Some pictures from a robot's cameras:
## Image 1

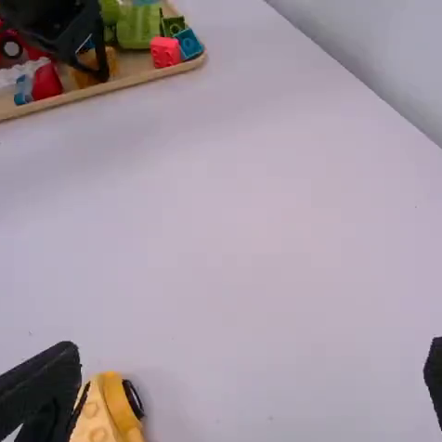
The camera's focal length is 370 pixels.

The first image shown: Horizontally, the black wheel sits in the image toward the left.
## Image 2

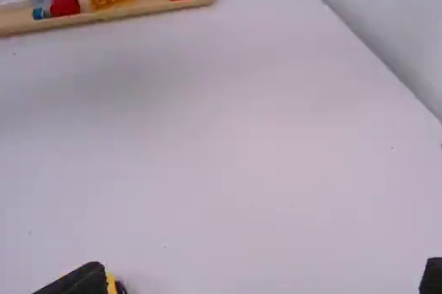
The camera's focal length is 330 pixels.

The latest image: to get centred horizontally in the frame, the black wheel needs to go right.
